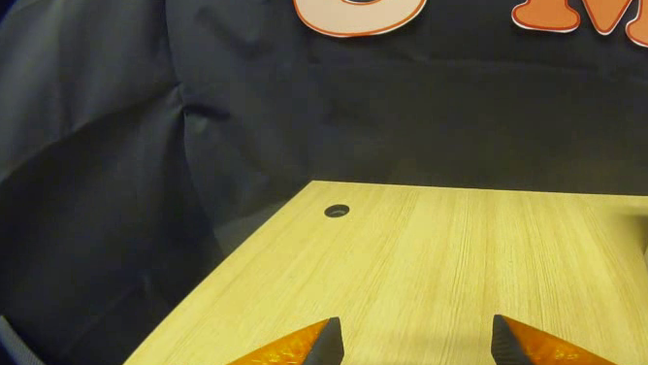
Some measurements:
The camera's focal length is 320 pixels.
The surface at column 362, row 348 or the surface at column 296, row 148: which one is nearer the camera?
Of the two, the surface at column 362, row 348 and the surface at column 296, row 148, the one nearest the camera is the surface at column 362, row 348.

In this image, which is closer: the surface at column 331, row 160 or the surface at column 636, row 250?
For the surface at column 331, row 160 versus the surface at column 636, row 250, closer to the camera is the surface at column 636, row 250.

Less than 100 cm from the camera: is that where the surface at column 501, row 90 is? (yes/no)
yes

How far from the camera would you say the surface at column 402, row 194 is?
The camera sees the surface at column 402, row 194 at a depth of 63.5 cm.

I'd like to know the distance between the surface at column 362, row 348 and the surface at column 402, row 194.
Measured in 3D, the distance from the surface at column 362, row 348 to the surface at column 402, row 194 is 39.3 cm.

